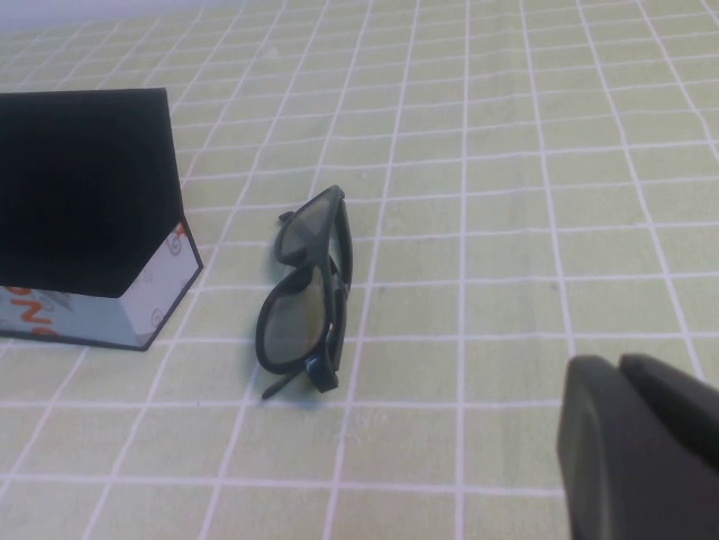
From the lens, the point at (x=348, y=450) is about 28.4 centimetres away.
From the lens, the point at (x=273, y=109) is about 55.5 centimetres away.
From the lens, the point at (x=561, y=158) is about 43.0 centimetres away.
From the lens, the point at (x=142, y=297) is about 34.7 centimetres away.
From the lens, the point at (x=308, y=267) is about 34.4 centimetres away.
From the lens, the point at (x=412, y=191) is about 42.8 centimetres away.
